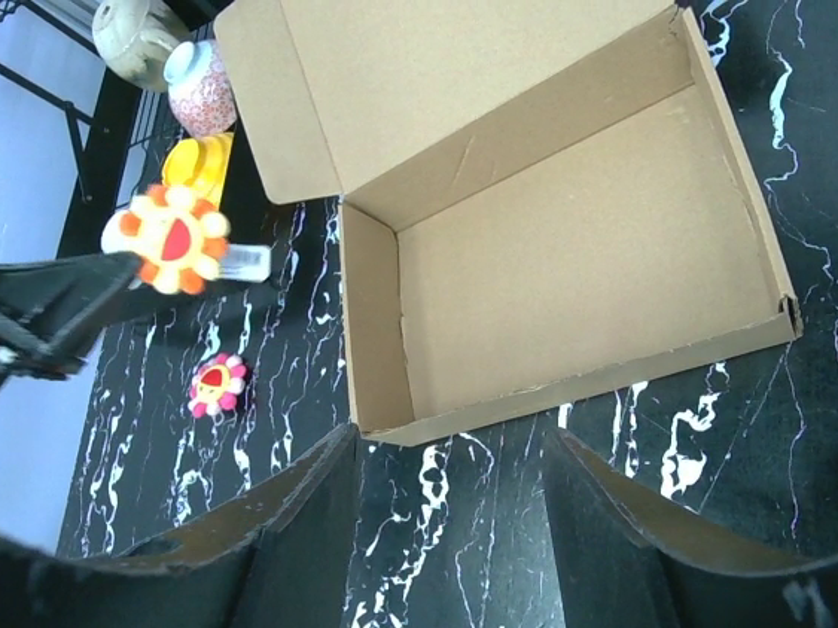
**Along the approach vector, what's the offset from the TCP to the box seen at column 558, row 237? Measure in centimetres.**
Approx. 24.1cm

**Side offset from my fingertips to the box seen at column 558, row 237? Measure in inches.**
Right by 2.8in

